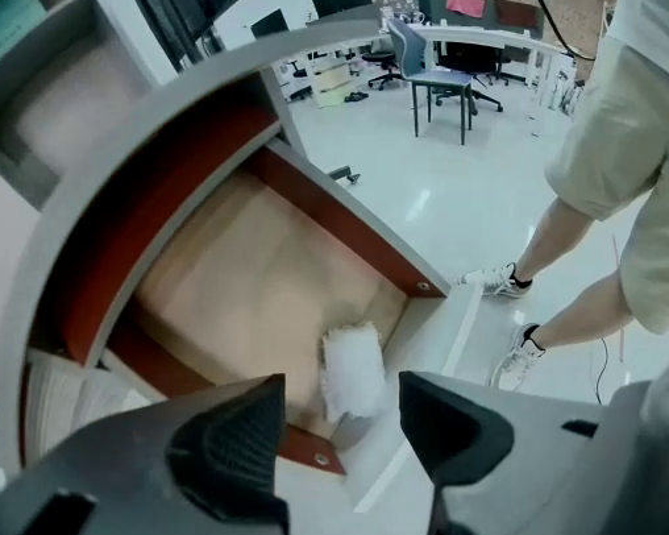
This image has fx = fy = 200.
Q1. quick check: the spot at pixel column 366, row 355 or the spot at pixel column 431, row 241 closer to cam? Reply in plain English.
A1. I'd say the spot at pixel column 366, row 355.

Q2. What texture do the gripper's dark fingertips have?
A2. The visible inner pad of the left fingertip has a ridged, textured surface.

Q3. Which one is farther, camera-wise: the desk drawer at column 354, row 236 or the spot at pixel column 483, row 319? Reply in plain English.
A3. The spot at pixel column 483, row 319 is more distant.

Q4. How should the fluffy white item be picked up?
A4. Pinch it gently and lift straight up.

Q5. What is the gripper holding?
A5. Nothing; it appears empty.

